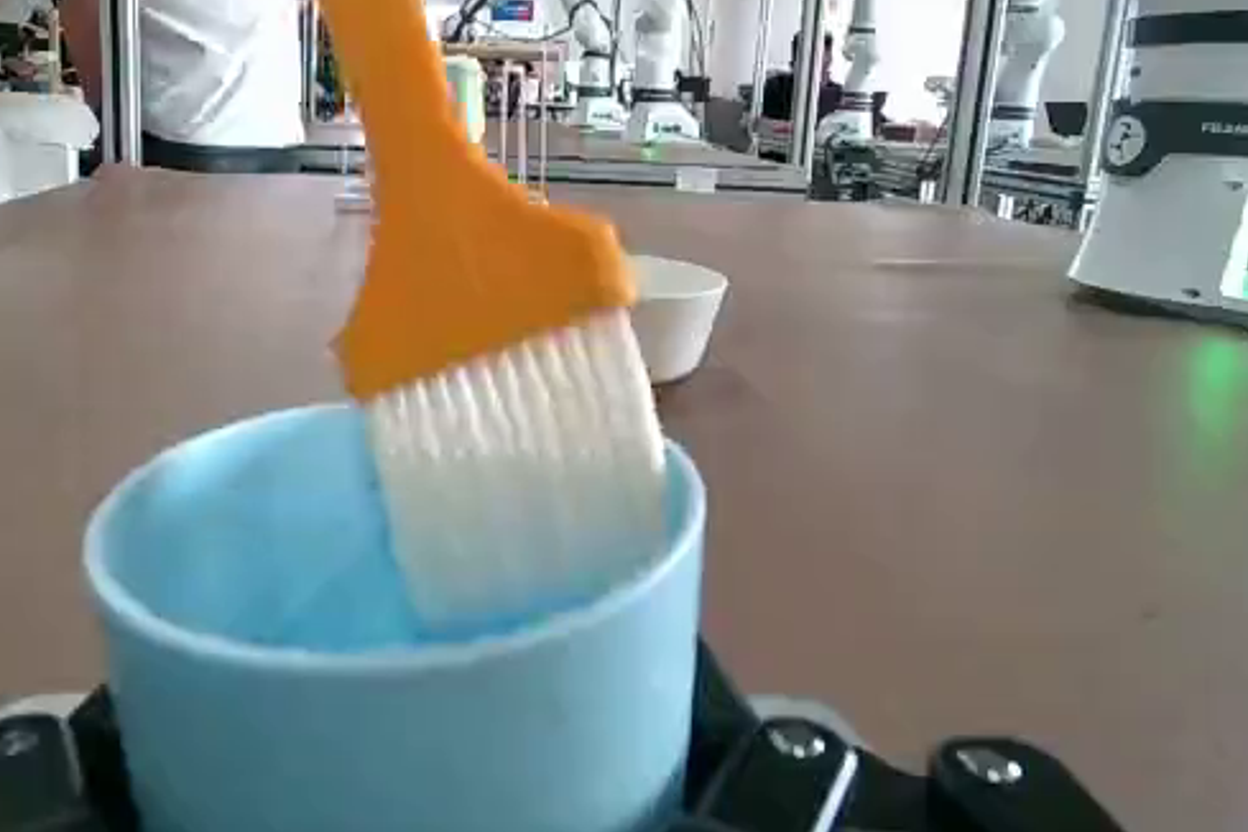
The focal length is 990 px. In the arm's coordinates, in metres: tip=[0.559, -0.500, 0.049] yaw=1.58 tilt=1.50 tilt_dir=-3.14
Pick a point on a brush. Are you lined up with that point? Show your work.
Brush: pixel (453, 225)
Where the gripper would land, going straight down: (439, 620)
Error right in the image ≈ 0.002 m
Error up in the image ≈ -0.027 m, ignoring height (the point only appears above the landing spot because of the viewpoint)
Image right, in the arm's axes = (cos(yaw), sin(yaw)) = (cos(1.58), sin(1.58)) = (-0.009, 1.000)
Image up, in the arm's axes = (-sin(yaw), cos(yaw)) = (-1.000, -0.009)
Move = error right * image right + error up * image up = 0.002 * (-0.009, 1.000) + (-0.027) * (-1.000, -0.009) = (0.027, 0.002) m
Target = tip + move = (0.559, -0.500) + (0.027, 0.002) = (0.586, -0.498) m
Distance to move = sqrt(0.027^2 + 0.002^2) = 0.027 m
Lined up (within 0.02 m)? 0.027 >= 0.02, so no
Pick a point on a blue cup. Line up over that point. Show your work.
Blue cup: pixel (414, 759)
Where the gripper would land, going straight down: (439, 620)
Error right in the image ≈ 0.002 m
Error up in the image ≈ -0.067 m
Image right, in the arm's axes = (cos(yaw), sin(yaw)) = (cos(1.58), sin(1.58)) = (-0.009, 1.000)
Image up, in the arm's axes = (-sin(yaw), cos(yaw)) = (-1.000, -0.009)
Move = error right * image right + error up * image up = 0.002 * (-0.009, 1.000) + (-0.067) * (-1.000, -0.009) = (0.067, 0.003) m
Target = tip + move = (0.559, -0.500) + (0.067, 0.003) = (0.626, -0.497) m
Distance to move = sqrt(0.067^2 + 0.003^2) = 0.067 m
Lined up already (within 0.02 m)? 0.067 >= 0.02, so no
